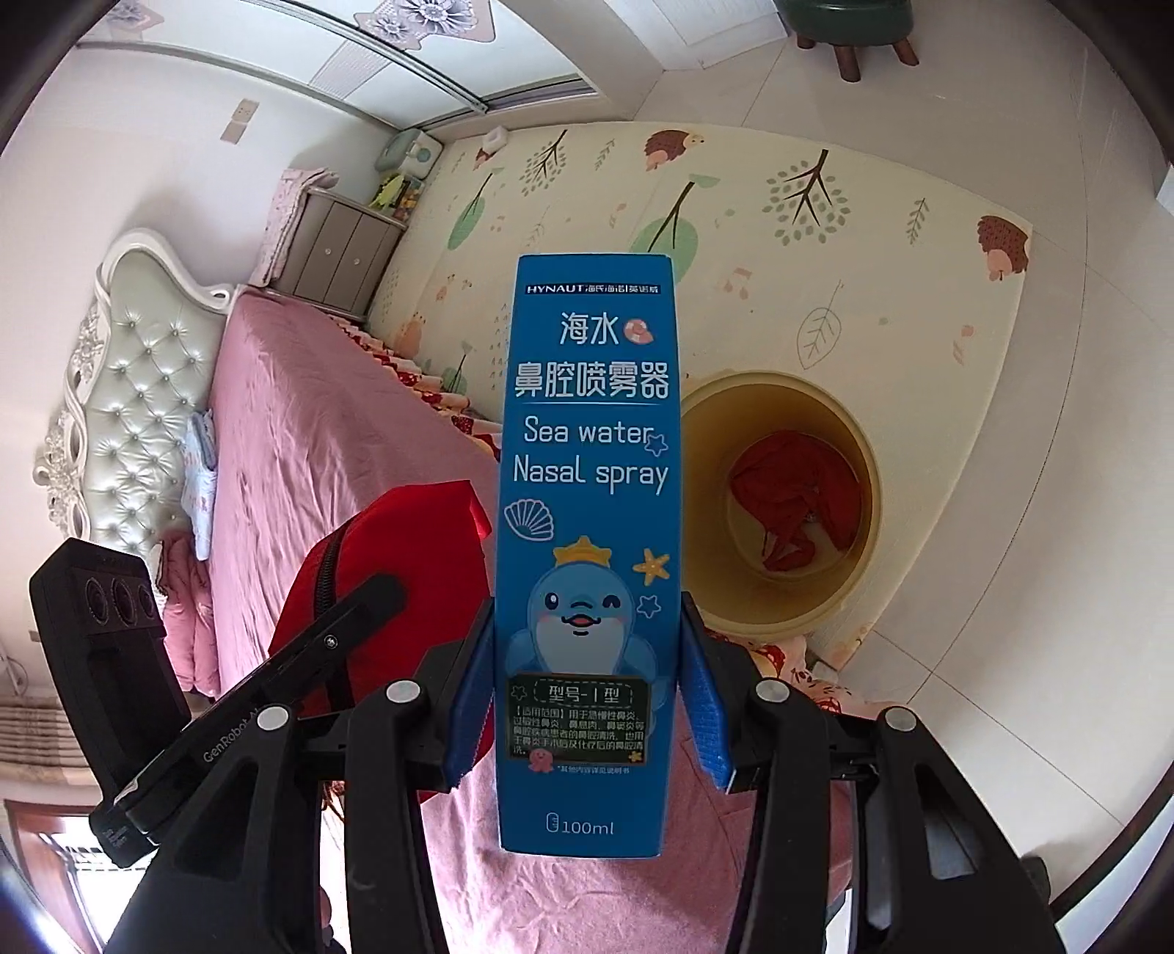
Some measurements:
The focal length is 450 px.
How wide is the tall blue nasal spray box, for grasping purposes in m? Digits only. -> 0.044
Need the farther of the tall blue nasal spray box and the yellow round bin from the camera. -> yellow round bin
